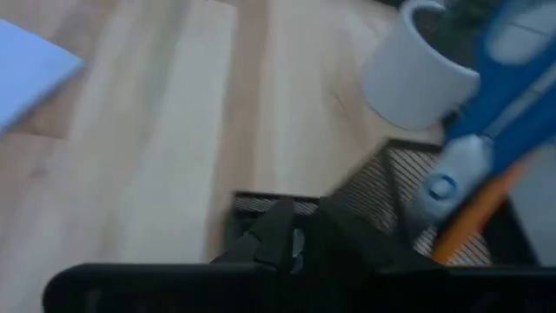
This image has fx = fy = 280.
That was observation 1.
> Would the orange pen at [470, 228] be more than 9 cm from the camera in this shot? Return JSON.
{"answer": true}
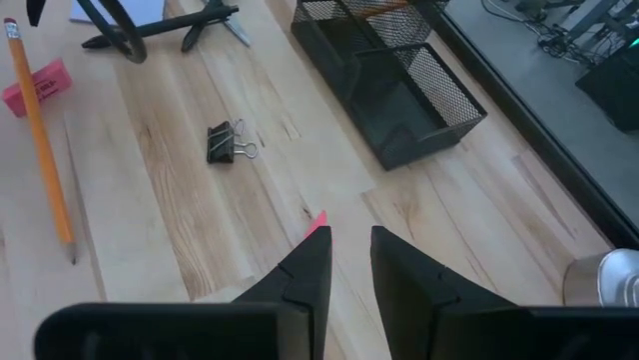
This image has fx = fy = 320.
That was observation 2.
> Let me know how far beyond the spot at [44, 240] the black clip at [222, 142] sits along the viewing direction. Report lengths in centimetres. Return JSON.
{"answer_cm": 5.8}
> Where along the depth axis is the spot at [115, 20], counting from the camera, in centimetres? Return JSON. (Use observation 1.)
{"answer_cm": 23.3}
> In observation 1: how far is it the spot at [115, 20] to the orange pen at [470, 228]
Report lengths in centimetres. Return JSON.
{"answer_cm": 28.4}
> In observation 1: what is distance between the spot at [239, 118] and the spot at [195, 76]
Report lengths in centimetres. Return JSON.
{"answer_cm": 5.2}
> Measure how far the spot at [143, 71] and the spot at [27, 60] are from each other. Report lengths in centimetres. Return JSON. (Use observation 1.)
{"answer_cm": 7.0}
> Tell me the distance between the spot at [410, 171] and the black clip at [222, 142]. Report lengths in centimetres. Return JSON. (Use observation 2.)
{"answer_cm": 17.8}
